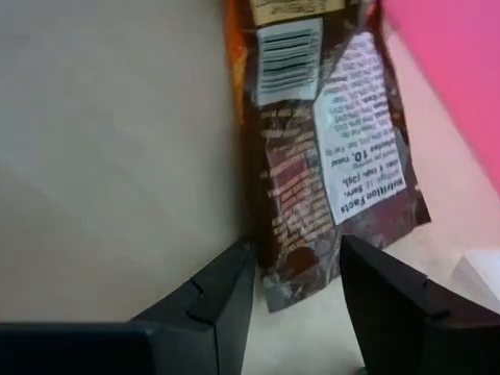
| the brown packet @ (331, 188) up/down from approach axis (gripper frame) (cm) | up 1.8 |
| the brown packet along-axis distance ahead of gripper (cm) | 0.7 |
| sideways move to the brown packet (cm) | right 1.1 |
